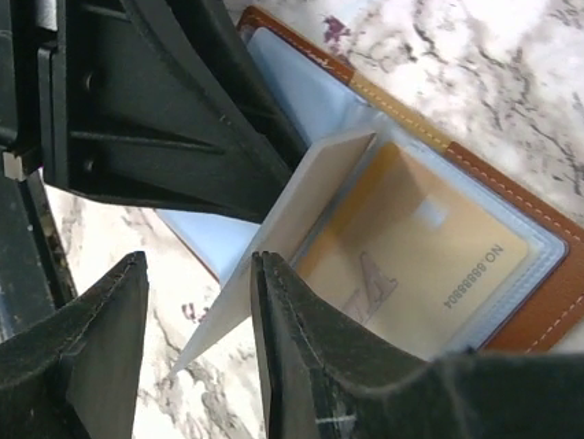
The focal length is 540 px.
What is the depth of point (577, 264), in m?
0.147
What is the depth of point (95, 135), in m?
0.168
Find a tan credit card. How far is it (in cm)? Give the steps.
Position in the image: (409, 255)
Edge pixels: (338, 206), (477, 306)
Size in pixels = √((477 - 338)² + (306 - 206)²) = 171 px
Actual size ≈ 5.4 cm
Depth = focal length × actual size / size in pixels = 540 × 5.4 / 171 = 17.1 cm
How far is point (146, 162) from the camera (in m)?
0.180
